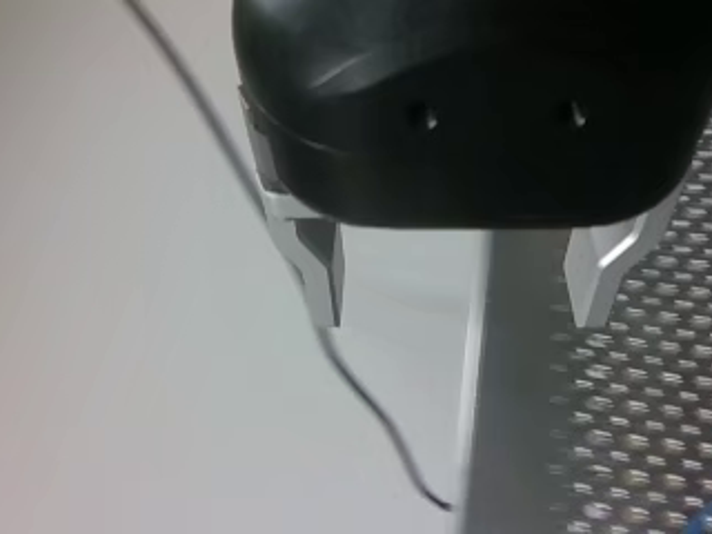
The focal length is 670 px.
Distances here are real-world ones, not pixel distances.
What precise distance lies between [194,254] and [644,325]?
0.29 m

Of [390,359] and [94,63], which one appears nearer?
[390,359]

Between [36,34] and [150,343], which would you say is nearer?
[150,343]

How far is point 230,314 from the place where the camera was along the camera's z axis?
431 mm

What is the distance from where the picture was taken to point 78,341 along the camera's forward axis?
0.43 meters

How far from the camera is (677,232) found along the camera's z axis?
434 mm

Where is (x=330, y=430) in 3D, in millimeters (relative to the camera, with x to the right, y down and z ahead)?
(-15, 94, 389)

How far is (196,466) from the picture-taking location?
1.271 feet

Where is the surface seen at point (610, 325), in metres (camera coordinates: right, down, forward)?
(0.157, 0.036, 0.405)

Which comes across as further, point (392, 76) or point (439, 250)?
point (439, 250)

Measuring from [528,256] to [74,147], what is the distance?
13.10 inches

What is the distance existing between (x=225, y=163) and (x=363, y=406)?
0.21 meters

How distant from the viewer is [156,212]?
474 mm

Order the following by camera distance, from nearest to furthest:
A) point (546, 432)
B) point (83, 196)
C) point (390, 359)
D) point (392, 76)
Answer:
1. point (392, 76)
2. point (546, 432)
3. point (390, 359)
4. point (83, 196)

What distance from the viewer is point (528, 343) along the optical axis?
0.40m

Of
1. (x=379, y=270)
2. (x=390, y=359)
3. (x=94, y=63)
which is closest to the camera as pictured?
(x=390, y=359)

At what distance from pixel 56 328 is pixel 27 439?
0.230 feet

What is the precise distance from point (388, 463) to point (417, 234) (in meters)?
0.15

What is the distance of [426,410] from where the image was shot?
1.285 feet

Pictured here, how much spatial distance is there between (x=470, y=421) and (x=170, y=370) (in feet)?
0.60

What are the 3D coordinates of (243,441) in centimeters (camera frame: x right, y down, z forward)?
(-6.4, 10.0, 39.2)

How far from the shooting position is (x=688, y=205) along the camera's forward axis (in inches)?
17.47

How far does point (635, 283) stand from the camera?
16.46 inches
